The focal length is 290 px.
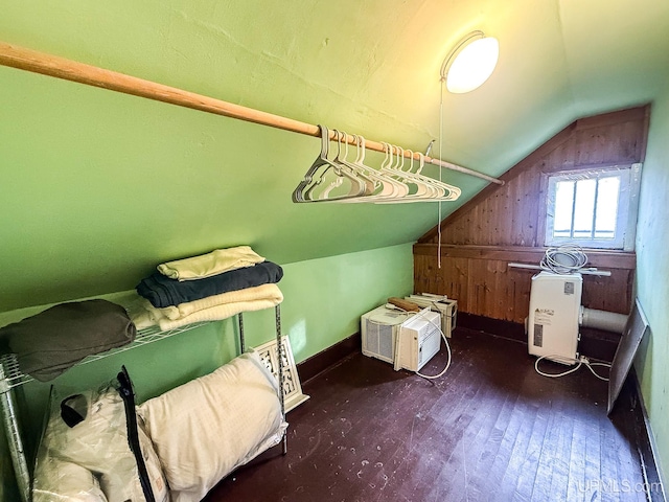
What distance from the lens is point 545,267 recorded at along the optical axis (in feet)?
8.68

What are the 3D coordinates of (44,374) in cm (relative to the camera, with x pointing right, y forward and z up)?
(-92, 92, -39)

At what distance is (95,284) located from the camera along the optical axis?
1.30 meters

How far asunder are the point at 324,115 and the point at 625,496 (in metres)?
2.16

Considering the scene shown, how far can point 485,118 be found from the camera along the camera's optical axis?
5.54 feet

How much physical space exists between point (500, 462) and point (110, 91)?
225 centimetres

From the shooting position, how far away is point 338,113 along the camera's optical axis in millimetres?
1116

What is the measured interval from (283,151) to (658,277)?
2085 millimetres

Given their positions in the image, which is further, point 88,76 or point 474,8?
point 474,8

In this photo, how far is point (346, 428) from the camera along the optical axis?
184 cm

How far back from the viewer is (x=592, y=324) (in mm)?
2455

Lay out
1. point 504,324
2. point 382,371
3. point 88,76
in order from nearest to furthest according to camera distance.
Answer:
1. point 88,76
2. point 382,371
3. point 504,324

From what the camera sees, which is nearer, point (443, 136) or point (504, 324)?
point (443, 136)

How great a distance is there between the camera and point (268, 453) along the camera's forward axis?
166 cm

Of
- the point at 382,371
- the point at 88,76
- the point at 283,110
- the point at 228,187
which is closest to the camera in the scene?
the point at 88,76

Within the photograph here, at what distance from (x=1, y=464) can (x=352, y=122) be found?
182cm

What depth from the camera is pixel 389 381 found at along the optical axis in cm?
233

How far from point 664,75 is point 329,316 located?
2.69 m

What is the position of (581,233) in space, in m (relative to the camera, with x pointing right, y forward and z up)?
(2.26, 2.66, 0.16)

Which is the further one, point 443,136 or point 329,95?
point 443,136

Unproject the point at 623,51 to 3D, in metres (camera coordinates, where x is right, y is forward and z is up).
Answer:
(1.47, 1.48, 1.01)

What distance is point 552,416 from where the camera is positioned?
188 cm

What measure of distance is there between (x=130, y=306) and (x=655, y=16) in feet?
8.95
